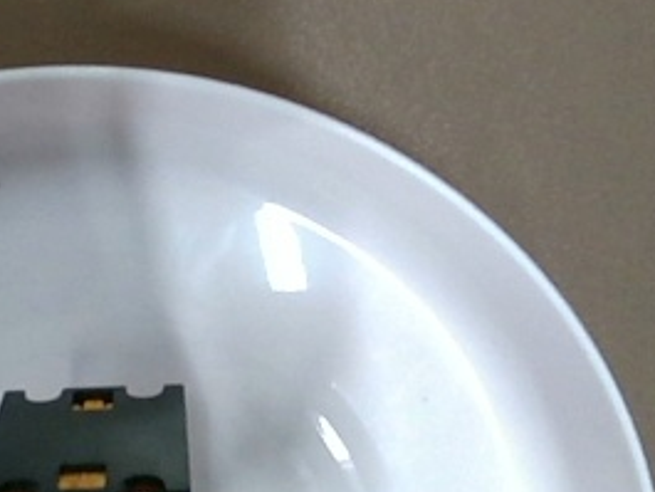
- Quick one: depth of pixel (105, 391)? Answer in a sentence.
- In this image, the depth of pixel (105, 391) is roughly 14.7 cm.
- Estimate depth: pixel (60, 221). Answer in a sentence.
- In camera coordinates, pixel (60, 221) has a depth of 14.6 cm.
- Is the separation between pixel (386, 181) and the camera under 20 cm?
- Yep
- Based on this photo, what's the distance between pixel (60, 221) and pixel (386, 181)? Answer in a sentence.
- The distance of pixel (60, 221) from pixel (386, 181) is about 5.1 cm.
- Give the 3D distance separating pixel (154, 438) and pixel (357, 82). Answer in a sentence.
- Pixel (154, 438) and pixel (357, 82) are 6.5 cm apart.
- Let me know the depth of pixel (369, 292). Answer in a sentence.
- The distance from the camera to pixel (369, 292) is 15.7 cm.
